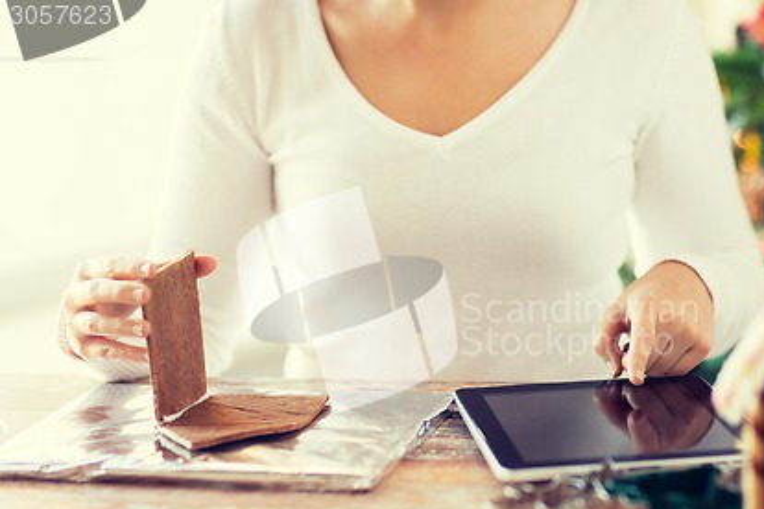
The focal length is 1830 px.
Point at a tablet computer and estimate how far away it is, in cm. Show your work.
Location: (595, 426)
Opposite edges: (469, 426), (728, 426)
Size in the image = 728 - 469 = 259 px
True size ~ 21.5 cm
Distance from the camera = focal length * true size / size in the image = 1830 * 21.5 / 259 = 151.9 cm
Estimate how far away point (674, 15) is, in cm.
202.8
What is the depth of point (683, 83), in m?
2.028
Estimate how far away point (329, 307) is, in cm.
205.9
